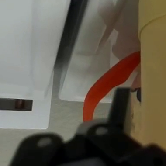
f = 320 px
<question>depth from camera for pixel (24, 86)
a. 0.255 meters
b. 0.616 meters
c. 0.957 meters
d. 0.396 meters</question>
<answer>b</answer>
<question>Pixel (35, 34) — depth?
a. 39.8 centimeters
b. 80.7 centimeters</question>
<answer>a</answer>
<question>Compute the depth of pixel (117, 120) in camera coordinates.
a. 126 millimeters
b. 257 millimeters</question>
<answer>a</answer>
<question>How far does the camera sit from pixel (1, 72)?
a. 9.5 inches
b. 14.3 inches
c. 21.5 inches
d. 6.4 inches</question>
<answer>c</answer>
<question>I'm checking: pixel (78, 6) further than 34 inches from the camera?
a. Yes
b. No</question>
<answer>b</answer>
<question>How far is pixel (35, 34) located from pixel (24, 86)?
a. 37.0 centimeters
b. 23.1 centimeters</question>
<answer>b</answer>
